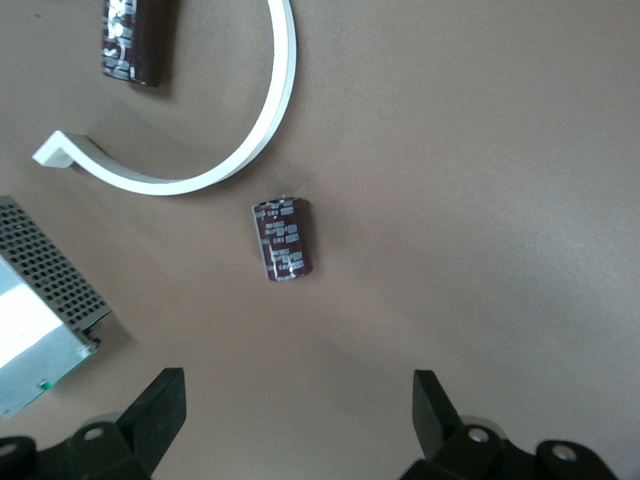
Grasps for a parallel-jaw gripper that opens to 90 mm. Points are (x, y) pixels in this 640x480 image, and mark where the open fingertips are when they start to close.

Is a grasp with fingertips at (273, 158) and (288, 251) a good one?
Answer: No

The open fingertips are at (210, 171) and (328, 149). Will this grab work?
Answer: No

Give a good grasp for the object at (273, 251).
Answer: [[249, 240], [324, 227]]

